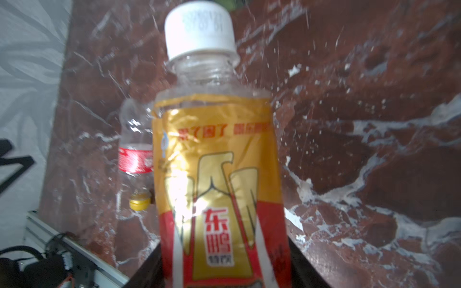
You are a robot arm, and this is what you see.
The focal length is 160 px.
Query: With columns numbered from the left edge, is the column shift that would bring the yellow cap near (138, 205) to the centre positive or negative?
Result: positive
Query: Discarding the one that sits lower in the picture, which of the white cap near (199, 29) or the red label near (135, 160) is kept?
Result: the white cap
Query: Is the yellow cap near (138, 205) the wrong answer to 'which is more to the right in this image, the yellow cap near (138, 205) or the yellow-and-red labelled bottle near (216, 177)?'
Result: yes
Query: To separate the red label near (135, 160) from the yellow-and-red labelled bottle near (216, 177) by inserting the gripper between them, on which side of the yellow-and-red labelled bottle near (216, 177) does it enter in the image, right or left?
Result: left
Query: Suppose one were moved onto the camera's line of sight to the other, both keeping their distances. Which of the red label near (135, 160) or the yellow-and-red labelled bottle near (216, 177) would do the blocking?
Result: the yellow-and-red labelled bottle
